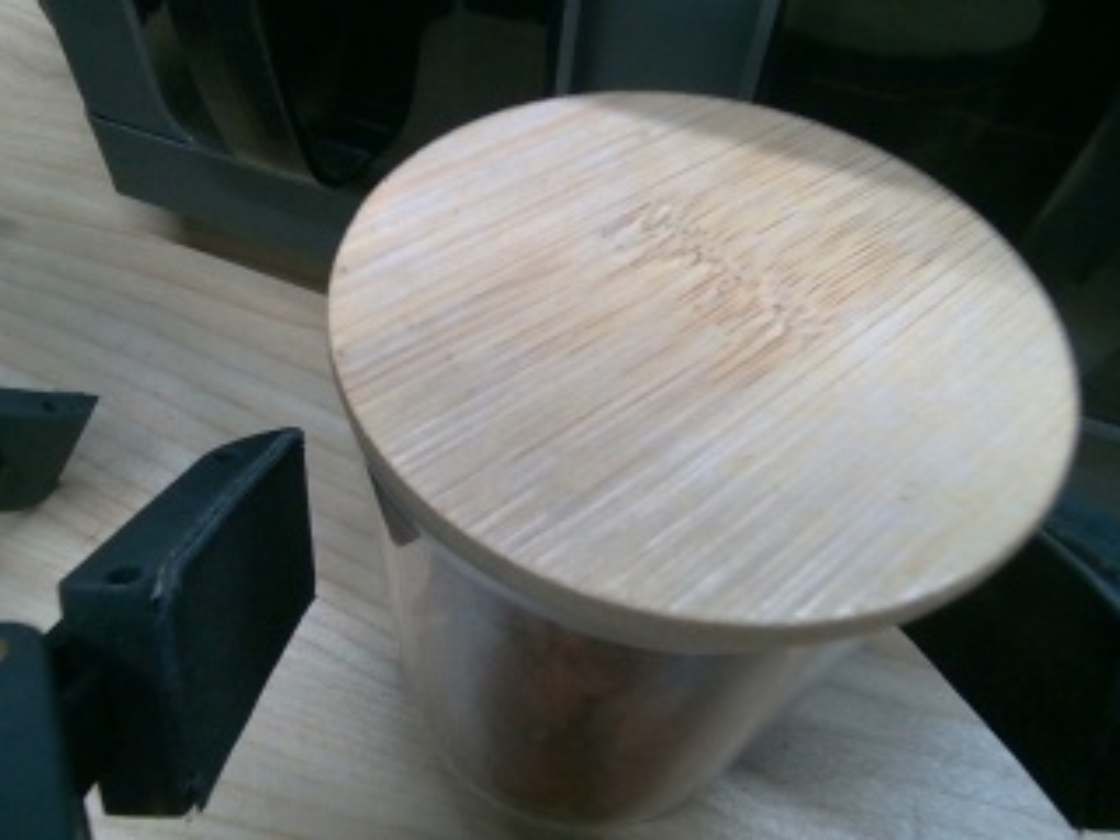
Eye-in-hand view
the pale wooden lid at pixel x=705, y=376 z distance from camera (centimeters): 6.5
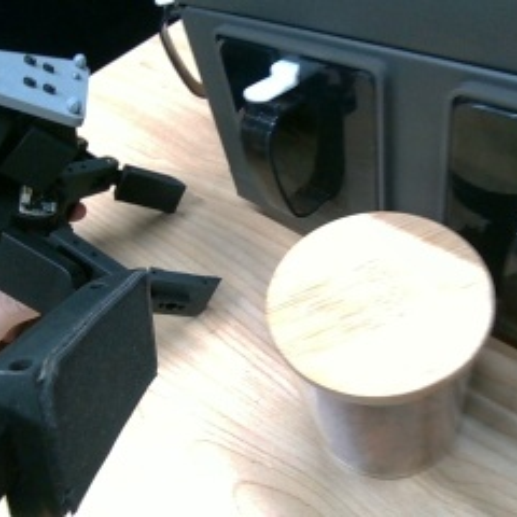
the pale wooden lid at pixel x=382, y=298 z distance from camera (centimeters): 14.0
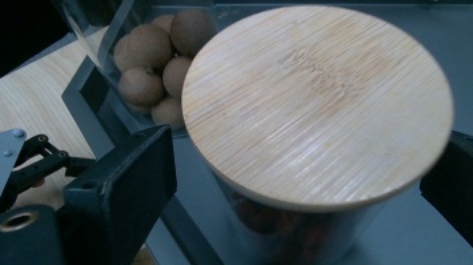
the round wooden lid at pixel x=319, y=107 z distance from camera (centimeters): 6.9
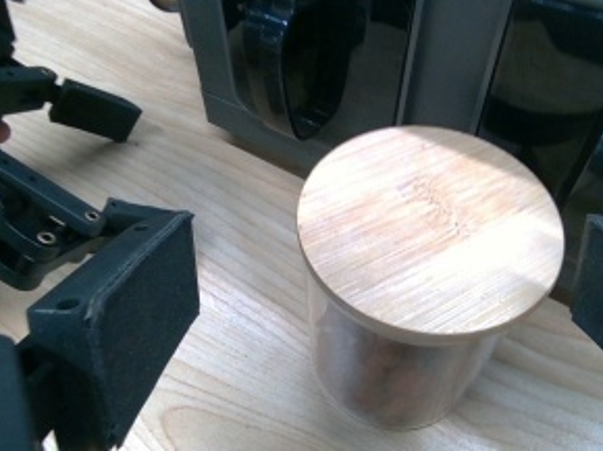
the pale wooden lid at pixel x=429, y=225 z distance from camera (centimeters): 11.4
